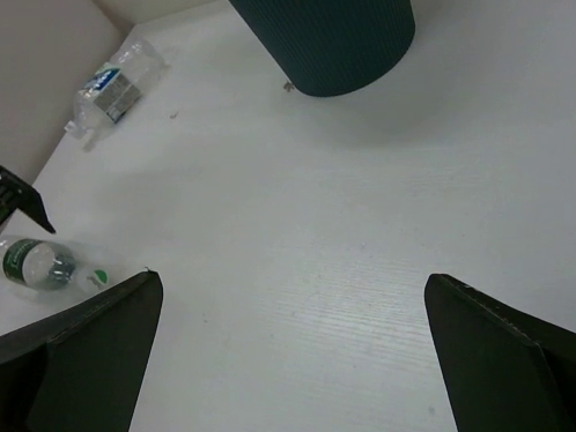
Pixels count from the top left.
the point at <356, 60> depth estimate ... 19.2 in
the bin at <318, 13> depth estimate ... 17.2 in
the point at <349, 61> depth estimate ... 19.2 in
